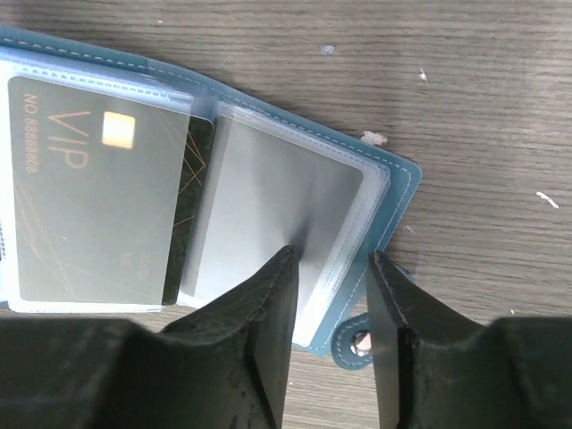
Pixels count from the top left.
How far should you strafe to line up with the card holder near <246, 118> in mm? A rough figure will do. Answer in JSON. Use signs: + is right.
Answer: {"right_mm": -29}
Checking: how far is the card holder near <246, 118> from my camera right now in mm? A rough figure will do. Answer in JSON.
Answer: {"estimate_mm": 132}
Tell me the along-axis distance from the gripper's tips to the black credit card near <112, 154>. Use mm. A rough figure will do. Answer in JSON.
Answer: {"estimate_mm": 10}
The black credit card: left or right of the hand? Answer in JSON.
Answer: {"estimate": "left"}
